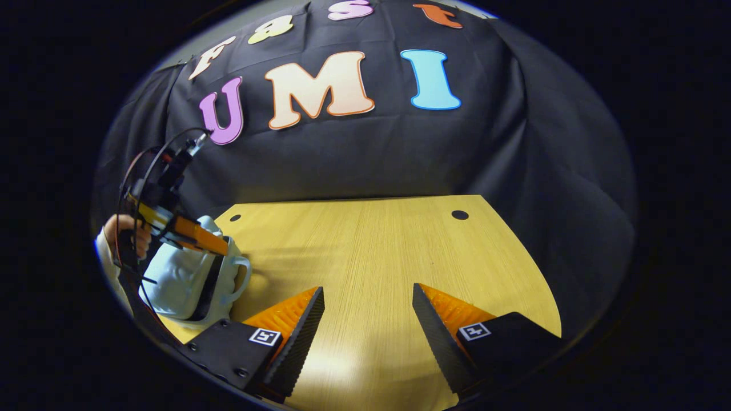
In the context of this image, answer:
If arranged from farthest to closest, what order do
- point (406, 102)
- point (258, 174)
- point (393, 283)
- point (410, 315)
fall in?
point (258, 174) > point (406, 102) > point (393, 283) > point (410, 315)

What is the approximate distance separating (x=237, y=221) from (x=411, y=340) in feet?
2.397

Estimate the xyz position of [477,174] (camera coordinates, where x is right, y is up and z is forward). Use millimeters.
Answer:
(441, 165, 610)

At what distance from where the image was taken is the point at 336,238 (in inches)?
19.68

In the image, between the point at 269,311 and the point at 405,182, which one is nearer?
the point at 269,311

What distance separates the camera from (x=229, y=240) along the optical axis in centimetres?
38.1

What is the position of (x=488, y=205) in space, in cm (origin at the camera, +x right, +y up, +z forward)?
(45.6, 2.6, 56.9)

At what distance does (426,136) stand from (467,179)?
0.251 metres

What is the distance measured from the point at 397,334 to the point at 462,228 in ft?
1.244

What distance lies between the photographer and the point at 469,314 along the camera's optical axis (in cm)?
8.4

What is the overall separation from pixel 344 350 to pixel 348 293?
0.139 meters

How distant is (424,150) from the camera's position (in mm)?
569

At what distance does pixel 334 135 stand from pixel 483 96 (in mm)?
584

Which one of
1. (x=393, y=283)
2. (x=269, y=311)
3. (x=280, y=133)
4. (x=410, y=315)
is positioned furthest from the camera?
(x=280, y=133)

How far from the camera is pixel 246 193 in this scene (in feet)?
2.221

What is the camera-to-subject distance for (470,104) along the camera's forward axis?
1.514 ft

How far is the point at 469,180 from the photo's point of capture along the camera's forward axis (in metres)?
0.622

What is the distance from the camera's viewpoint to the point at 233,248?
1.236 ft

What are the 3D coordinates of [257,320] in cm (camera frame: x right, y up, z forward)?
(-6.9, -7.9, 8.2)

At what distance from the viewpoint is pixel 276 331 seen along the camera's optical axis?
0.225 ft

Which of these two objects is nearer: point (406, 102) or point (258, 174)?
point (406, 102)

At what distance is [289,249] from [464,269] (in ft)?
1.472
